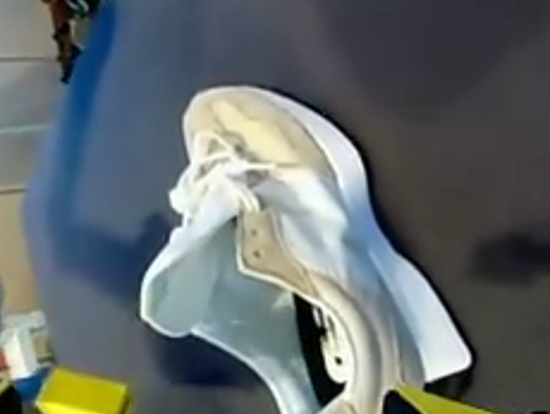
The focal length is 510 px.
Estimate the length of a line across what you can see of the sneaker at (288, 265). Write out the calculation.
Real size ≈ 14.0 cm
Edges: (200, 335), (372, 201)
Apparent size = √((372 - 200)² + (335 - 201)²) = 218 px
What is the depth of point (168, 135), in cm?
54.5
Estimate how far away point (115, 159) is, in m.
0.667
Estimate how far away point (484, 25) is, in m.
0.244
